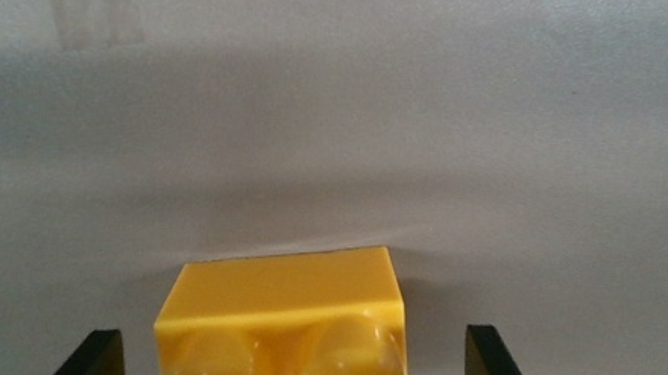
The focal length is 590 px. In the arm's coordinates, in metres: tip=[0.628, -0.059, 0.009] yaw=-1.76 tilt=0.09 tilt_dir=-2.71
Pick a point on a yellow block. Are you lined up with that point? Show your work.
Yellow block: at (284, 362)
Where the gripper would land: (297, 339)
Offset right in the image ≈ -0.003 m
Offset up in the image ≈ 0.004 m
Image right, in the arm's axes = (cos(yaw), sin(yaw)) = (cos(-1.76), sin(-1.76)) = (-0.188, -0.982)
Image up, in the arm's axes = (-sin(yaw), cos(yaw)) = (0.982, -0.188)
Move = offset right × image right + offset up × image up = -0.003 × (-0.188, -0.982) + 0.004 × (0.982, -0.188) = (0.004, 0.002) m
Goal = tip + move = (0.628, -0.059) + (0.004, 0.002) = (0.632, -0.057) m
Distance to move = √(0.004² + 0.002²) = 0.004 m
Lined up (within 0.02 m)? 0.004 < 0.02, so yes
